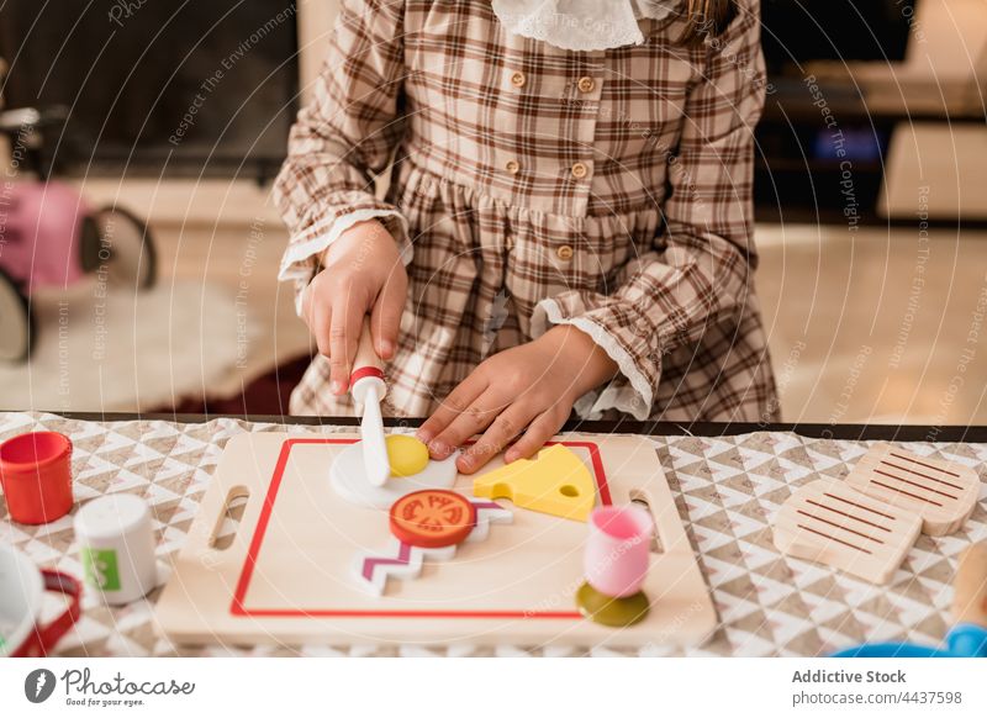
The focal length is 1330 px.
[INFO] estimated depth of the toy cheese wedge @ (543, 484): 73.5 cm.
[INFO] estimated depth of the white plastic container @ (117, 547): 65.2 cm.
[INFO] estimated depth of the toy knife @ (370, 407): 74.5 cm.
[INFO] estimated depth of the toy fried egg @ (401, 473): 74.3 cm.
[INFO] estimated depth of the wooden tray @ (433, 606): 66.4 cm.
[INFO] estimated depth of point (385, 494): 72.4 cm.
